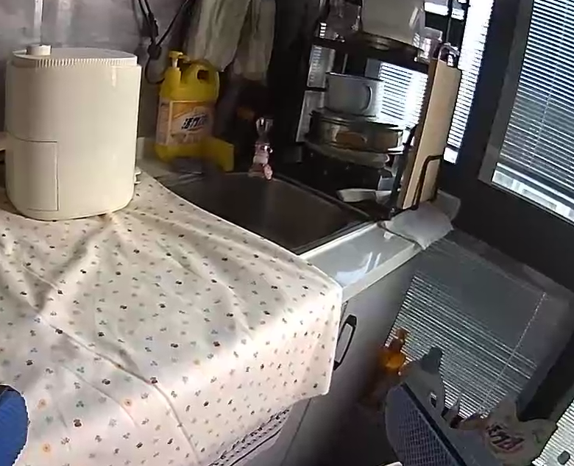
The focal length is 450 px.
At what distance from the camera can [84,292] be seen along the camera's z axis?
0.496m

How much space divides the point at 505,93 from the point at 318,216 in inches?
20.25

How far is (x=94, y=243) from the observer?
0.590 meters

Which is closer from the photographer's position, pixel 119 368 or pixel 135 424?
pixel 135 424

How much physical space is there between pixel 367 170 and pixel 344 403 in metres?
0.551

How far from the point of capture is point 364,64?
3.696 feet

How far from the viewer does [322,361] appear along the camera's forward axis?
64.5cm

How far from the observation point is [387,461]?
3.778ft

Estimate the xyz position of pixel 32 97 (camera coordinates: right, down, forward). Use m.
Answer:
(-0.344, -0.197, 0.537)

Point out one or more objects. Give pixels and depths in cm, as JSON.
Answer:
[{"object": "cream air fryer", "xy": [73, 133], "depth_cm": 58.0}, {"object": "sink", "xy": [271, 206], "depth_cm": 101.3}, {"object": "yellow detergent bottle", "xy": [187, 104], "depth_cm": 93.7}, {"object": "cloth-covered counter", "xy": [58, 320], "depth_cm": 43.5}]

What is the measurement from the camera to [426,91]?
78.2 cm

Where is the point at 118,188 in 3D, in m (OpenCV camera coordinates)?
(-0.264, -0.073, 0.679)

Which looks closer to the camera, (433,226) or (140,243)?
(140,243)

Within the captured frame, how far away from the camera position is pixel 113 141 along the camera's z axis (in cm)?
63.4

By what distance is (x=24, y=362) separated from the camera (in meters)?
0.368

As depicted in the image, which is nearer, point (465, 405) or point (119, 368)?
point (119, 368)

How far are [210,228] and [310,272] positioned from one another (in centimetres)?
17.2

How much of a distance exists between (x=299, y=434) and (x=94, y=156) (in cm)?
68.0
